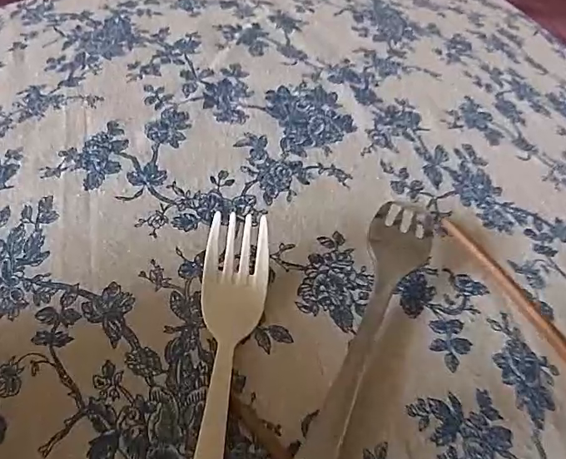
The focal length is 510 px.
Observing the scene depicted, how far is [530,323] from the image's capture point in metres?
0.204

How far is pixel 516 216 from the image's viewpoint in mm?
251

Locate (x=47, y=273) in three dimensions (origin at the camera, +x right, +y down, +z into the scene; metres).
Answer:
(-0.097, 0.016, 0.195)

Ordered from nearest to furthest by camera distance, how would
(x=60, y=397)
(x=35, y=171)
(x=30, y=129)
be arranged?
(x=60, y=397)
(x=35, y=171)
(x=30, y=129)

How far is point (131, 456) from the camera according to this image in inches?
5.79

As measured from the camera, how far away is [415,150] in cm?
27.8

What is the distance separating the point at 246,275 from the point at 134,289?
4.4 cm

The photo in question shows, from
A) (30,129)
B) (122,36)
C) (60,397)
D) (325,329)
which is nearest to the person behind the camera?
(60,397)

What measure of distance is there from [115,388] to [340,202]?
0.435ft

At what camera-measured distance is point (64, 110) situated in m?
0.281

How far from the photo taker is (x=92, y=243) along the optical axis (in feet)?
0.686

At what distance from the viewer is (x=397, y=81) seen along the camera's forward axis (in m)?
0.335

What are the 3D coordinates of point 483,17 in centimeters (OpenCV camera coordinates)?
(21.0, -22.8, 47.4)

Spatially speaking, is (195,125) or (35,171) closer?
(35,171)

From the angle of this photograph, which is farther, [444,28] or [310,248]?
[444,28]

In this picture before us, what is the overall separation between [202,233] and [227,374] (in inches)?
2.81

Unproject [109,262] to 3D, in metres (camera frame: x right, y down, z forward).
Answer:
(-0.071, 0.012, 0.202)

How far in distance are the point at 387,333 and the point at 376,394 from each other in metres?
0.027

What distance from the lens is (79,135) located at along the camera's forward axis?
10.37 inches

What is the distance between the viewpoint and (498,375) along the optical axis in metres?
0.184

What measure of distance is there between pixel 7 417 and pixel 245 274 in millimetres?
104

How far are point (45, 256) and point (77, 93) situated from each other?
0.136 m

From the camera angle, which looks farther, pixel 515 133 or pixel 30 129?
pixel 515 133
